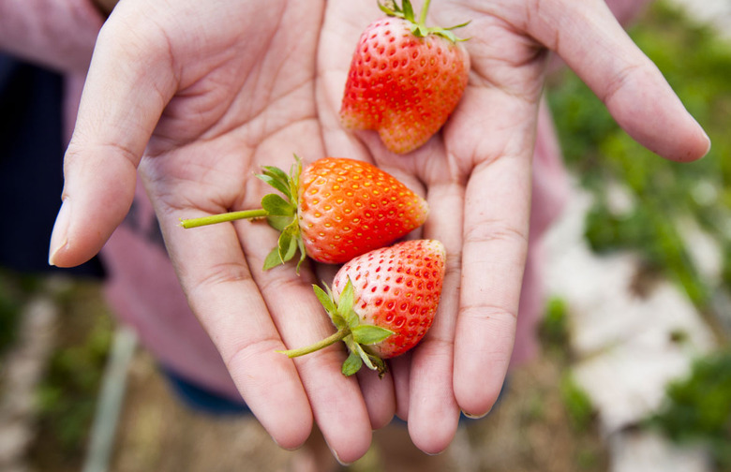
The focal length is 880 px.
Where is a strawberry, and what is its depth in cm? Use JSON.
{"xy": [331, 210], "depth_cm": 22.6}
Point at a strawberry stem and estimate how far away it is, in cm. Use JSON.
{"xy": [223, 217], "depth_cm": 22.3}
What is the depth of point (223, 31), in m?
0.240
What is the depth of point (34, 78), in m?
0.272
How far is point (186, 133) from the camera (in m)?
0.237
